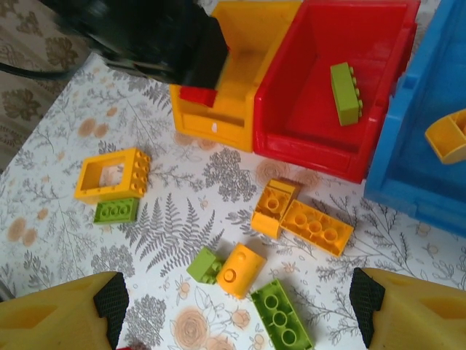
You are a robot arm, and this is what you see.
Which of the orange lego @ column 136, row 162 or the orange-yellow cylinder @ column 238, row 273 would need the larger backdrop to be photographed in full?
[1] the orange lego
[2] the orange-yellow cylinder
[1]
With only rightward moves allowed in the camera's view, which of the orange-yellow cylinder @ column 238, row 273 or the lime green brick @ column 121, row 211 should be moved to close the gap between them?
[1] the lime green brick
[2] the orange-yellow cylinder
[1]
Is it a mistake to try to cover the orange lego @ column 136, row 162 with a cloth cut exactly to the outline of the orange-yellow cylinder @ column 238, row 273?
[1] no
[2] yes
[2]
